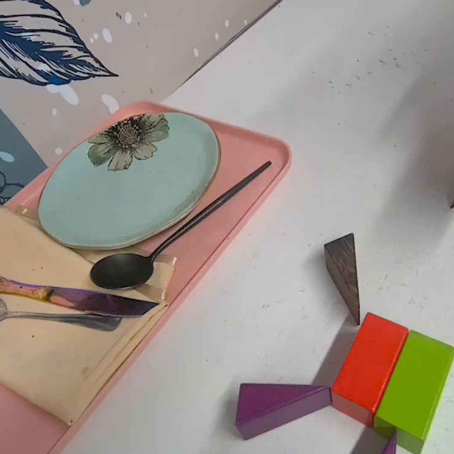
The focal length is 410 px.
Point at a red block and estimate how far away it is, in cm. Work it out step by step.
Location: (377, 346)
Edge pixels: (345, 360), (389, 377)
Apparent span = sqrt((389 - 345)**2 + (377 - 360)**2) = 47 px
True span ~ 2.8 cm
Distance = focal length * true span / apparent span = 410 * 2.8 / 47 = 24.4 cm
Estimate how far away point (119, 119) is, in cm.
53.0
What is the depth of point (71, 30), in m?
0.479
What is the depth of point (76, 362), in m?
0.318
